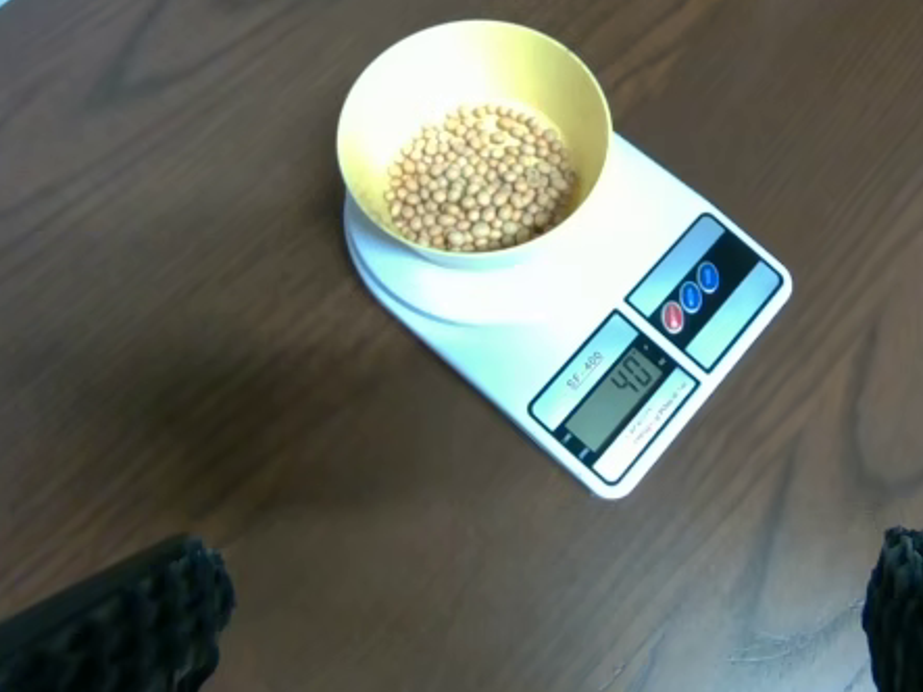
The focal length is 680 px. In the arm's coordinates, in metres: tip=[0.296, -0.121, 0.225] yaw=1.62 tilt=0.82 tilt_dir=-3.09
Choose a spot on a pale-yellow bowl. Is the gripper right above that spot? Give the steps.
Pale-yellow bowl: pixel (467, 61)
Where the gripper would land: (548, 590)
Offset right in the picture ≈ -0.041 m
Offset up in the picture ≈ 0.237 m
Picture right, in the arm's axes = (cos(yaw), sin(yaw)) = (cos(1.62), sin(1.62)) = (-0.049, 0.999)
Picture up, in the arm's axes = (-sin(yaw), cos(yaw)) = (-0.999, -0.049)
Move = offset right * picture right + offset up * picture up = -0.041 * (-0.049, 0.999) + 0.237 * (-0.999, -0.049) = (-0.235, -0.053) m
New position = tip + move = (0.296, -0.121) + (-0.235, -0.053) = (0.061, -0.174) m
Distance to move = sqrt((-0.235)^2 + (-0.053)^2) = 0.241 m
Lined up (within 0.02 m)? 0.241 >= 0.02, so no
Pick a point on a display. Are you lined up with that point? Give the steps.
Display: pixel (619, 392)
Where the gripper would land: (548, 590)
Offset right in the picture ≈ 0.032 m
Offset up in the picture ≈ 0.089 m
Picture right, in the arm's axes = (cos(yaw), sin(yaw)) = (cos(1.62), sin(1.62)) = (-0.049, 0.999)
Picture up, in the arm's axes = (-sin(yaw), cos(yaw)) = (-0.999, -0.049)
Move = offset right * picture right + offset up * picture up = 0.032 * (-0.049, 0.999) + 0.089 * (-0.999, -0.049) = (-0.090, 0.028) m
New position = tip + move = (0.296, -0.121) + (-0.090, 0.028) = (0.206, -0.093) m
Distance to move = sqrt((-0.090)^2 + 0.028^2) = 0.094 m
Lined up (within 0.02 m)? 0.094 >= 0.02, so no
